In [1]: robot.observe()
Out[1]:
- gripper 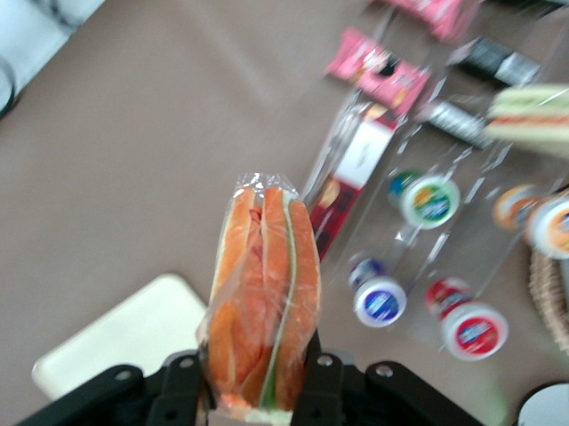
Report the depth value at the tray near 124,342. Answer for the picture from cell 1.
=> about 63.5 centimeters
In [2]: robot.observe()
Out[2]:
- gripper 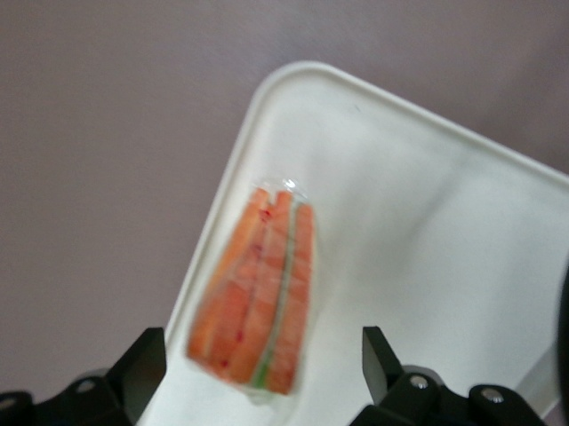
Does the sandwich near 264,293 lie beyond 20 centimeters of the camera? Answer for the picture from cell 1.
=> nope
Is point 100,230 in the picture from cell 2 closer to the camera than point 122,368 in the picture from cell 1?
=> nope
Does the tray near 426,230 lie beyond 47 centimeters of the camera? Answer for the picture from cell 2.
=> nope
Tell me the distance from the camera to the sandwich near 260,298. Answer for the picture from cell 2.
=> about 19.9 centimeters
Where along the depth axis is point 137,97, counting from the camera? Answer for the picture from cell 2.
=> about 21.1 centimeters
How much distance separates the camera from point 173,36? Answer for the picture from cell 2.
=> about 20.0 centimeters
